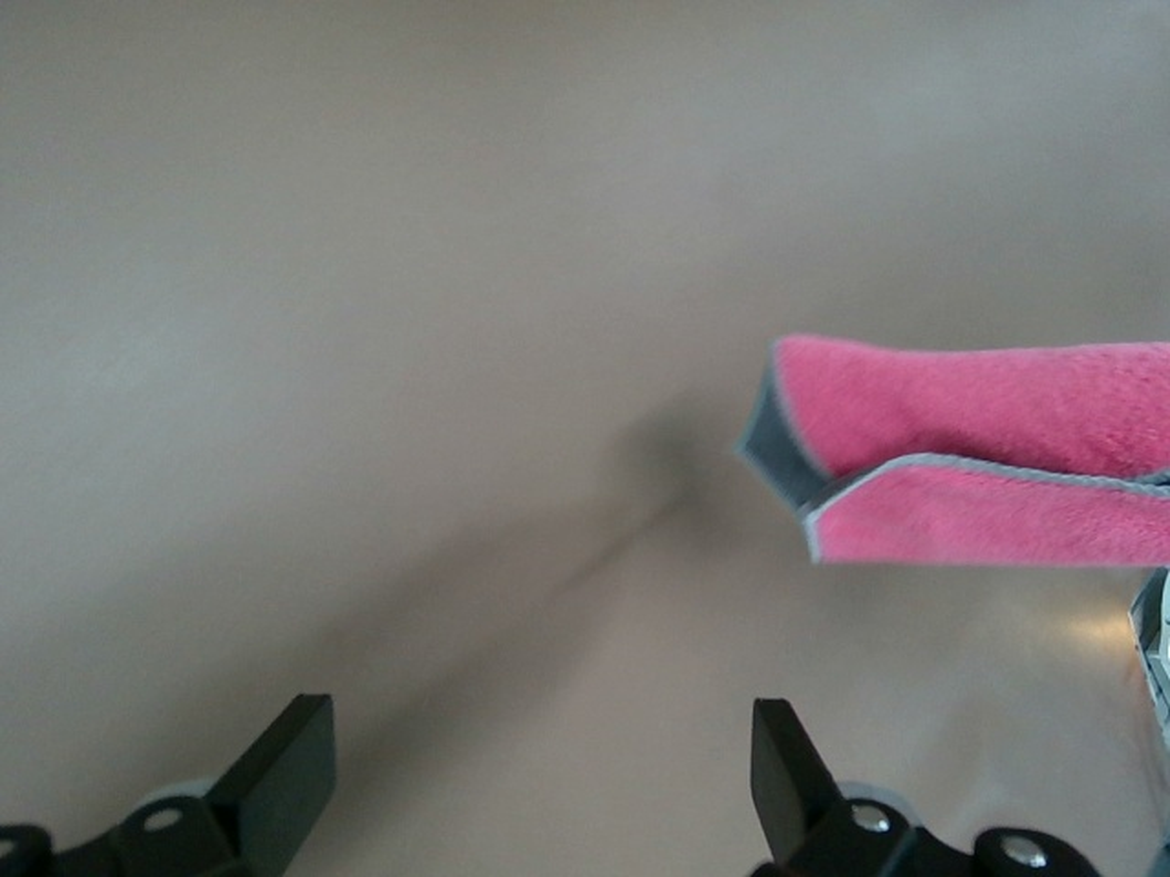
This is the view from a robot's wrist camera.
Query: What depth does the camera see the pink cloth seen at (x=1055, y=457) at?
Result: 27.3 cm
